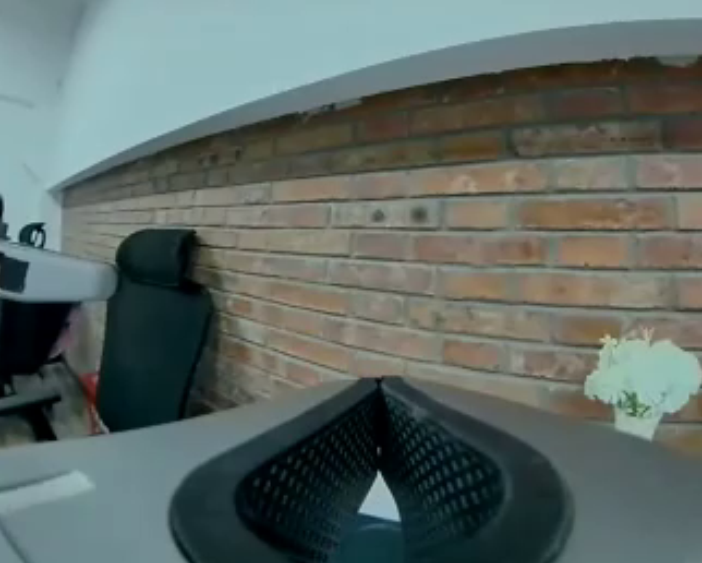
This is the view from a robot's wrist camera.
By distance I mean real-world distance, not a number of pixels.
the point at [661, 324] / the point at [437, 29] distance: 54.2cm
relative depth the point at [297, 278] wrt the point at [587, 219]: 32.4cm
closest between the point at [86, 166] and the point at [260, 249]: the point at [260, 249]
viewer distance to the point at [86, 334]: 181.4cm
distance from camera to the point at [437, 29]: 36.9cm
sensor-to-point at [661, 324] distance: 36.6cm
